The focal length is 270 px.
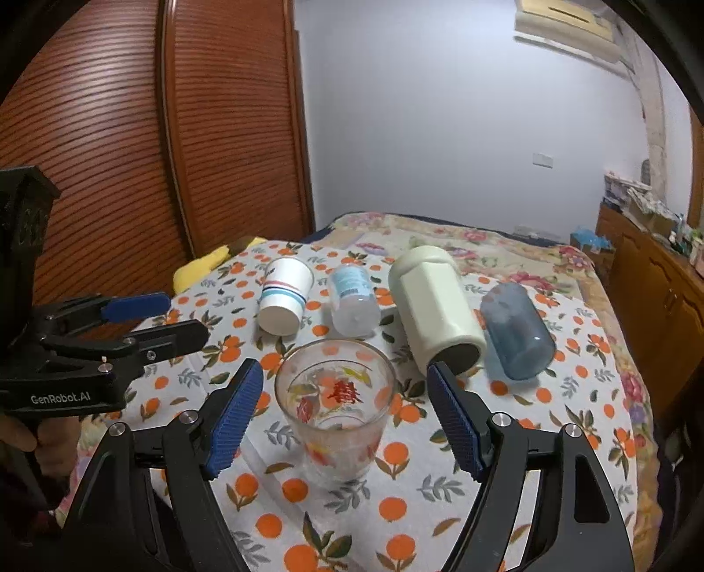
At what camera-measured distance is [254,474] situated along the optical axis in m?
0.177

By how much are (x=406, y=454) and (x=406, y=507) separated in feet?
0.156

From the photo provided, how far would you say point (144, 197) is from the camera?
0.623m

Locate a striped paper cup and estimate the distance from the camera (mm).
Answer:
(284, 295), 302 mm

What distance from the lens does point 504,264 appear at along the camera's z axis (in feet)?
3.237

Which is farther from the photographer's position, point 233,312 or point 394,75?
point 394,75

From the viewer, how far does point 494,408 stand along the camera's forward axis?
8.45 inches

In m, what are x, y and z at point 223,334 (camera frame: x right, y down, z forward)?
(-0.157, 0.056, 0.325)

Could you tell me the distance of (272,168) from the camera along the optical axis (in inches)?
43.25

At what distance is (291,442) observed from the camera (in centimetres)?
20.5

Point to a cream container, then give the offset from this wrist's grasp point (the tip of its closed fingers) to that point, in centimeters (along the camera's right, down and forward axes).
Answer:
[434, 299], offset (8.4, -2.9, 11.9)

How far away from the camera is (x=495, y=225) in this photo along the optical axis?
1900 mm

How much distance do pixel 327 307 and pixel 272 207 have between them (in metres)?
0.933

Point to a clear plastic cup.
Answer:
(352,299)

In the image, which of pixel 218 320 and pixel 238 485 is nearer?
pixel 238 485

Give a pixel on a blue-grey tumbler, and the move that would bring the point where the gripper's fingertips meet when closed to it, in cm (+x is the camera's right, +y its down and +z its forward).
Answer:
[515, 330], offset (17.1, 0.3, 10.2)

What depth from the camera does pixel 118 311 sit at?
0.488ft

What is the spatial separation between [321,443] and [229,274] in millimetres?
403

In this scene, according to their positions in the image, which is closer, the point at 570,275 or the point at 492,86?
the point at 570,275

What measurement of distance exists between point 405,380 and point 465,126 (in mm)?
2050

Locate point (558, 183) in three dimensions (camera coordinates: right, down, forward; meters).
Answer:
(1.642, -0.831, 1.473)
